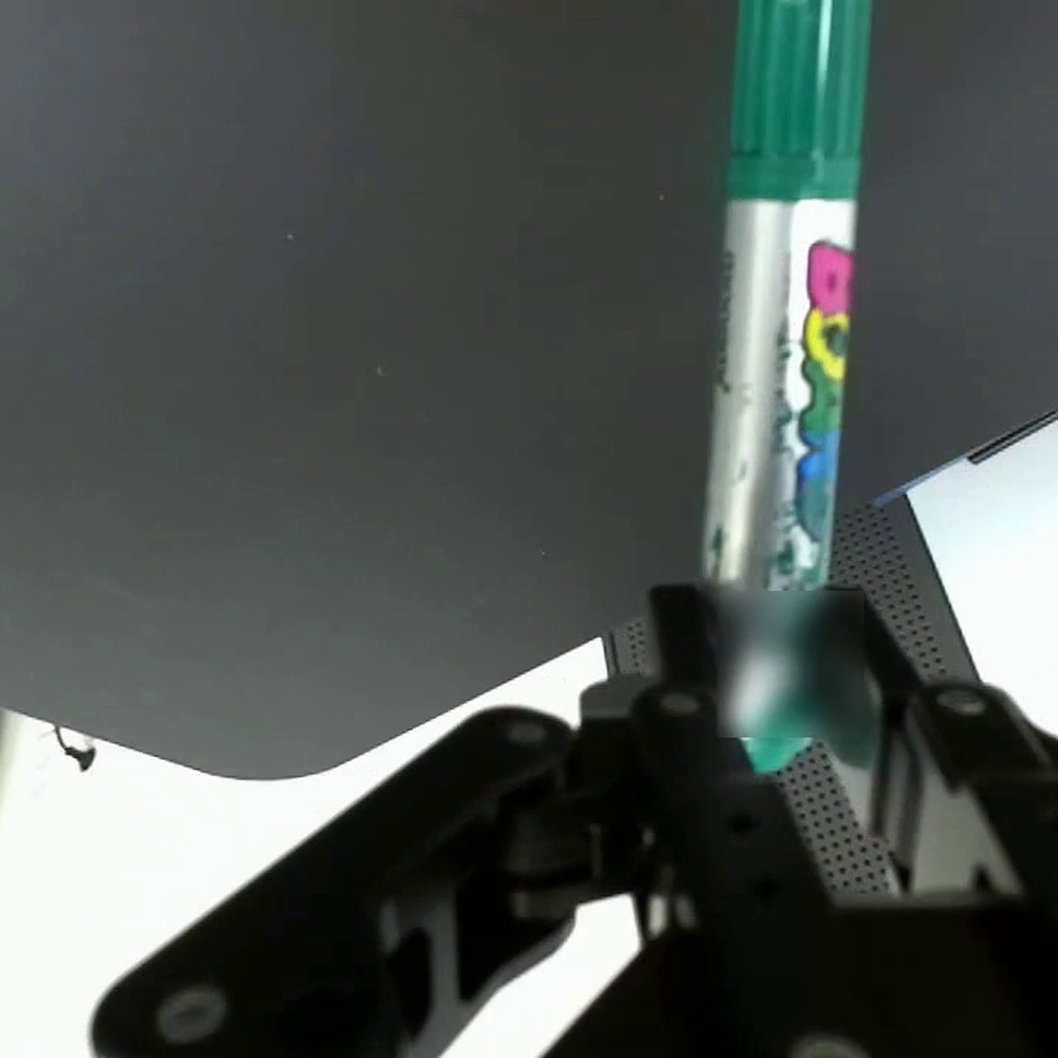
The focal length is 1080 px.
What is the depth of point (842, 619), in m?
0.156
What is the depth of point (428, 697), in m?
0.559
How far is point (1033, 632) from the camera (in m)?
0.821
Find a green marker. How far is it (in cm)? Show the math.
Position in the image: (797, 112)
Edge pixels: (725, 289), (850, 298)
Size in the image = sqrt((850 - 725)^2 + (298 - 289)^2) = 125 px
True size: about 1.7 cm
Depth = focal length * true size / size in the image = 1080 * 1.7 / 125 = 14.7 cm
